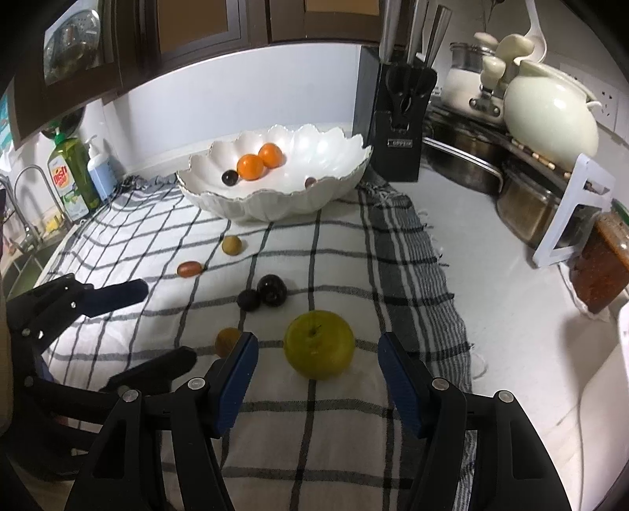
Prompt: Could a parallel gripper set to 0.02 m close around the yellow-green fruit near column 319, row 343? Reply YES or NO.
Response: NO.

